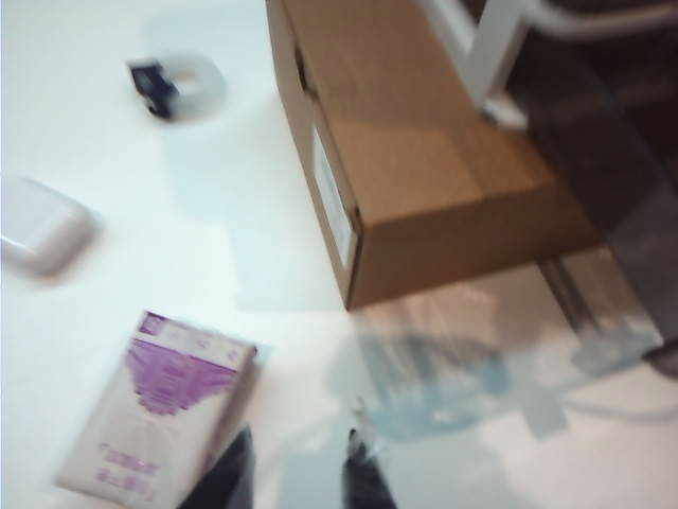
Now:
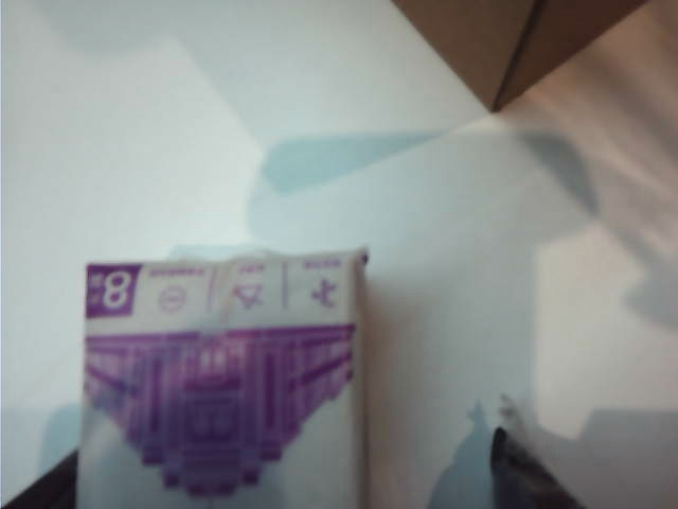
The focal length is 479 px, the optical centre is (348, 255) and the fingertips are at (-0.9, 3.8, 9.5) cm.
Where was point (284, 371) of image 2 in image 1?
[203, 378]
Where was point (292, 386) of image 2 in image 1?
[203, 384]
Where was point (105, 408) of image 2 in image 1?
[128, 366]
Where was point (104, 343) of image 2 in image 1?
[139, 341]
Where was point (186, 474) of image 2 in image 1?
[149, 402]
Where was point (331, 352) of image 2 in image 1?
[223, 377]
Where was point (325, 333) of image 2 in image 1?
[225, 370]
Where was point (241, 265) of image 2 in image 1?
[204, 332]
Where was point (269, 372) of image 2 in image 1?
[197, 376]
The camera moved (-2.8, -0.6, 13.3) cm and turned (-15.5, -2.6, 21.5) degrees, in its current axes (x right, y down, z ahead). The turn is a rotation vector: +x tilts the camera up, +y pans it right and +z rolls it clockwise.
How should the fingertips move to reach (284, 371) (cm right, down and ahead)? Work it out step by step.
In image 1: (203, 378)
Lens distortion: small
Corrected for the turn = (203, 378) rotated by (15.5, 2.6, -21.5) degrees = (260, 286)
Shift in y = 286 - 371 = -85 px
Pixels from centre = 286 - 255 = 31 px
Depth = (focal length * move down - pixels from centre * move ahead) / shift = (479 * (-0.6) - 31 * 13.3) / (-85) = (-287.4 - 412.3) / (-85) = -699.7 / (-85) = 8.2 cm
Right of the camera = (x - centre x) * depth / focal length = (284 - 348) * 8.2 / 479 = -1.1 cm
Down from the camera = (y - centre y) * depth / focal length = (371 - 255) * 8.2 / 479 = 2.0 cm
From the fingertips = (right, down, depth) - fingertips = (-1.1, 2.0, 8.2) - (-0.9, 3.8, 9.5) = (-0.2, -1.8, -1.3) cm
Between the fingers? no
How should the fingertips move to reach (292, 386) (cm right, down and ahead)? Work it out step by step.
In image 1: (203, 384)
Lens distortion: small
Corrected for the turn = (203, 384) rotated by (15.5, 2.6, -21.5) degrees = (263, 291)
Shift in y = 291 - 386 = -95 px
Pixels from centre = 291 - 255 = 36 px
Depth = (focal length * move down - pixels from centre * move ahead) / shift = (479 * (-0.6) - 36 * 13.3) / (-95) = (-287.4 - 478.8) / (-95) = -766.2 / (-95) = 8.1 cm
Right of the camera = (x - centre x) * depth / focal length = (292 - 348) * 8.1 / 479 = -0.9 cm
Down from the camera = (y - centre y) * depth / focal length = (386 - 255) * 8.1 / 479 = 2.2 cm
From the fingertips = (right, down, depth) - fingertips = (-0.9, 2.2, 8.1) - (-0.9, 3.8, 9.5) = (0.0, -1.6, -1.4) cm
Between the fingers? no
